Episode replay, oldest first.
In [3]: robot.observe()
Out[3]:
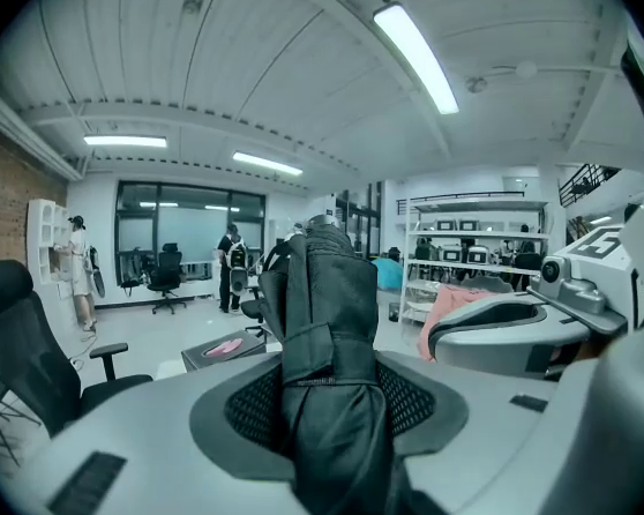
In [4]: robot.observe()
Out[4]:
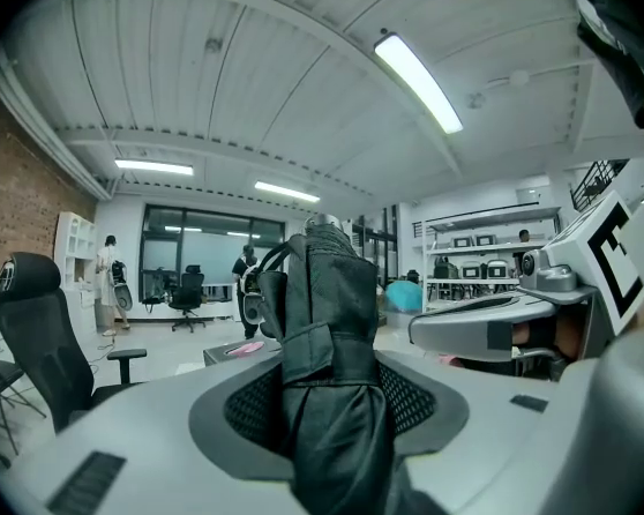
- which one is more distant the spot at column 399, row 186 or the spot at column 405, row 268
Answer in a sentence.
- I think the spot at column 405, row 268.
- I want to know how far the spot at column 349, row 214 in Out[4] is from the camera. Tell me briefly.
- Roughly 527 centimetres.
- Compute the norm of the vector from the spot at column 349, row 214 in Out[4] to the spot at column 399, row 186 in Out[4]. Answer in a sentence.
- I'd say 208 centimetres.
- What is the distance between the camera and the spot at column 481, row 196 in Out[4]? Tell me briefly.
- Somewhere near 475 centimetres.
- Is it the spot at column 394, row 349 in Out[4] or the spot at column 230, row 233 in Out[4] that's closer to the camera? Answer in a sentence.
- The nearer one is the spot at column 394, row 349 in Out[4].
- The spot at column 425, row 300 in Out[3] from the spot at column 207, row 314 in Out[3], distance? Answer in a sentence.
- It comes to 372 centimetres.
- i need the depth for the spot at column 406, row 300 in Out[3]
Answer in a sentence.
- I'd estimate 249 centimetres.
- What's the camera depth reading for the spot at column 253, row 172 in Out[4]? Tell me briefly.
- Close to 303 centimetres.
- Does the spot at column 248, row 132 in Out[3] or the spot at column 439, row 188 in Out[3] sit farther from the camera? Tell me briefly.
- the spot at column 439, row 188 in Out[3]
